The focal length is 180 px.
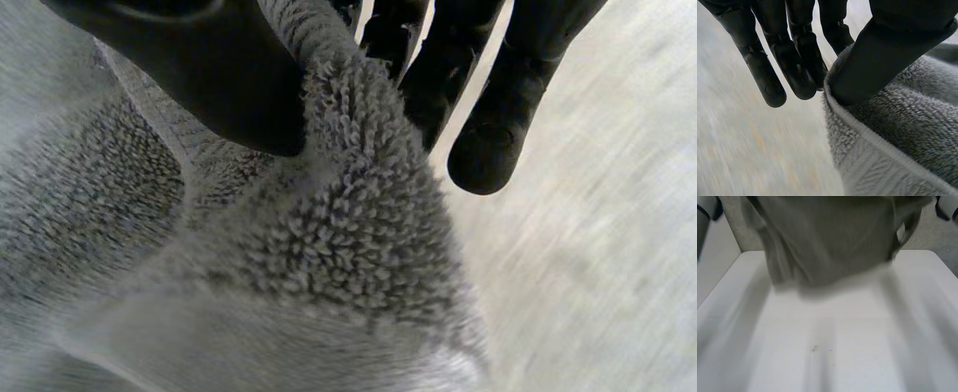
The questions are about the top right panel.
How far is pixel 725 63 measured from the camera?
67.0 centimetres

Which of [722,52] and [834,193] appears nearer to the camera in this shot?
[834,193]

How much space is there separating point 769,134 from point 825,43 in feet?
1.383

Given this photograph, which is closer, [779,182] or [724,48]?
[779,182]

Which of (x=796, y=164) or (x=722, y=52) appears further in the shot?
(x=722, y=52)

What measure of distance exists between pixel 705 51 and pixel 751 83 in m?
0.250

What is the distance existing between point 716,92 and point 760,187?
1.193 ft

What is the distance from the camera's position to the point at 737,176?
519 millimetres

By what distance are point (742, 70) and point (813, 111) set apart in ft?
1.031

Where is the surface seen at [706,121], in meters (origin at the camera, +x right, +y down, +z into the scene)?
(-0.404, 0.078, 0.580)

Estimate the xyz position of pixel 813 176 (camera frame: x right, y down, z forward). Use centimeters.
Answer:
(-4.5, 23.7, 53.1)

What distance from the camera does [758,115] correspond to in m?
0.594

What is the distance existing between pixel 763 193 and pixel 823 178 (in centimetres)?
17.9

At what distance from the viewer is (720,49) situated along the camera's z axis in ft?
2.277

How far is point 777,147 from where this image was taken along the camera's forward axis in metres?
0.557

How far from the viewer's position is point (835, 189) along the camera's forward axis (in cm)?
52.1

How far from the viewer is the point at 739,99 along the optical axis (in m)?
0.614

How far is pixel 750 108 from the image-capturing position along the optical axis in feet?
1.981

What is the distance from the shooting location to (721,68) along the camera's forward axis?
660 mm

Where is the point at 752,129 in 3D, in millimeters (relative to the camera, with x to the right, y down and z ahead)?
(-246, 104, 575)

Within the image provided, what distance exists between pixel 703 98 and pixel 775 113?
0.262 meters
